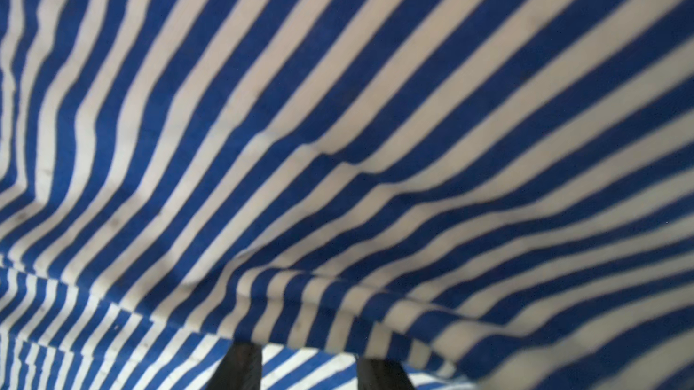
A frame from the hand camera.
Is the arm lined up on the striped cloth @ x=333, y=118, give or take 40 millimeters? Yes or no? no
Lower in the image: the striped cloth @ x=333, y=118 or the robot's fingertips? the robot's fingertips
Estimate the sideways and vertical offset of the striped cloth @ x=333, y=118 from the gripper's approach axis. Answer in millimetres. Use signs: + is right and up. 5, 61
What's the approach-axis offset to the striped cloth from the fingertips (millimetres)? 13
